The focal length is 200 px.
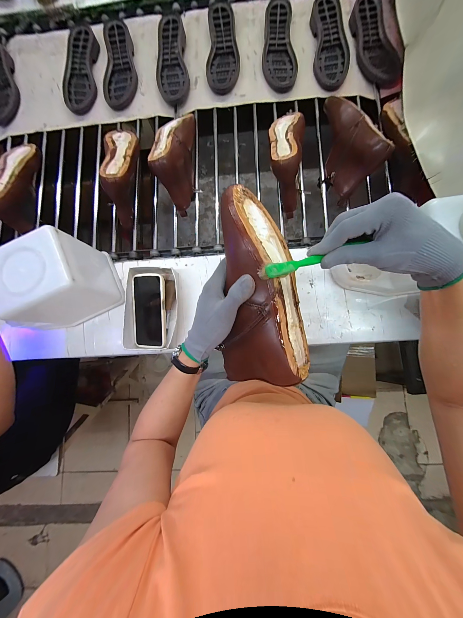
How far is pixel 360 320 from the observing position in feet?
1.540

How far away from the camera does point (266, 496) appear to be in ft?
0.581

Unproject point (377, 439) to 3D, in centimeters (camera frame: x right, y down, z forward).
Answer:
(83.9, 74.8, 116.5)

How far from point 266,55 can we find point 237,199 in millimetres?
711

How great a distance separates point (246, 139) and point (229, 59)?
19.7 centimetres

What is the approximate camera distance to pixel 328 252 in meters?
0.234

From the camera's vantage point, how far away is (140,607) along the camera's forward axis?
4.92 inches

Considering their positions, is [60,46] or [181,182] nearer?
[181,182]

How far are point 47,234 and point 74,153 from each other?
1.500 feet

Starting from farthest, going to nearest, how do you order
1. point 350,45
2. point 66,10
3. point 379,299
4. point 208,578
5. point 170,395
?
point 66,10, point 350,45, point 379,299, point 170,395, point 208,578

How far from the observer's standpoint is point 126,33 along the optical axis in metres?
0.618

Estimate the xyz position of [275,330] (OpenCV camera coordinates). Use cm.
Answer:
(5.2, 2.6, 24.0)

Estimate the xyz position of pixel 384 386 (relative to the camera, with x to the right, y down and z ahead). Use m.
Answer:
(0.927, 0.469, 1.233)

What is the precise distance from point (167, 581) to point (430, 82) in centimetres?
83.6

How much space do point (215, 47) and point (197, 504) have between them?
1033mm

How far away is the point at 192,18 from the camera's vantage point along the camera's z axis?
0.640 m

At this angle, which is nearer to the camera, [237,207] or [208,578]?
[208,578]

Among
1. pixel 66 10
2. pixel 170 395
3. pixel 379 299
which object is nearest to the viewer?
pixel 170 395

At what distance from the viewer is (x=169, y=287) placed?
1.575 ft

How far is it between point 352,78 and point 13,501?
2565 mm

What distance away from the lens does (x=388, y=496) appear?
18.1 centimetres

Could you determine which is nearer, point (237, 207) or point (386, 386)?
point (237, 207)

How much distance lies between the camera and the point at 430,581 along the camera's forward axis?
0.139 metres
